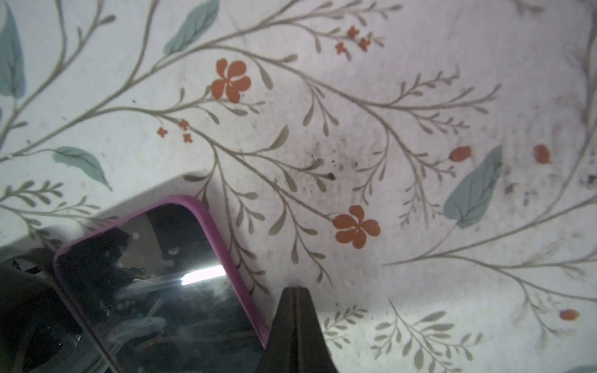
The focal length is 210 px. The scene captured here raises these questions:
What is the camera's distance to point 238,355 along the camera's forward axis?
9.5cm

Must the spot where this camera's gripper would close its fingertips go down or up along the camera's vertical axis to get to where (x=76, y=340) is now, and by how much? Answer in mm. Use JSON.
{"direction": "down", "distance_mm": 18}

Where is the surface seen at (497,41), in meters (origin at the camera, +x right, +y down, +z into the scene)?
(0.072, -0.047, 0.075)

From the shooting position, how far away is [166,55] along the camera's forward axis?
0.081 meters

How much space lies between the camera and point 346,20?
76mm

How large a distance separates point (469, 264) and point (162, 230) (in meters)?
0.131

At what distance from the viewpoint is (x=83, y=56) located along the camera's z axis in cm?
8.2

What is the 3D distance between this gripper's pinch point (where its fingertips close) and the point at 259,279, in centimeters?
1.8

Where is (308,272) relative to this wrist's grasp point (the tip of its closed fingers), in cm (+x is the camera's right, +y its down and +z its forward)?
(0.6, -1.1, 0.0)

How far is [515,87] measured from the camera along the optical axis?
3.05 inches

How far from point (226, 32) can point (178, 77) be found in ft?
0.082

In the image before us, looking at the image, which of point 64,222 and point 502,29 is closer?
point 502,29

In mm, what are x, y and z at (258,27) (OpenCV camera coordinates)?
(-14, -54, 78)

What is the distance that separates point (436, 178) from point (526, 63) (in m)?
0.048

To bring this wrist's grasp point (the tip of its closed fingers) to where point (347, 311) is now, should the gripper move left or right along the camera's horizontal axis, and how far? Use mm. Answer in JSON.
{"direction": "right", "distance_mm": 25}

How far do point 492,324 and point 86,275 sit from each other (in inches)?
7.15

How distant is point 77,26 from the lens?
80 millimetres

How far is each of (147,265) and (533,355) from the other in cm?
17.9

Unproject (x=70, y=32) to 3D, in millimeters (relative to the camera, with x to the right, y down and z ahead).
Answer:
(-88, -54, 81)

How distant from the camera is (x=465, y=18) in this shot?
2.92 inches

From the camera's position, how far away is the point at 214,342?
3.69 inches

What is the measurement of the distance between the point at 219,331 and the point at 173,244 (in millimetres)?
42

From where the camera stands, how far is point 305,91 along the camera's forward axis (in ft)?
0.266
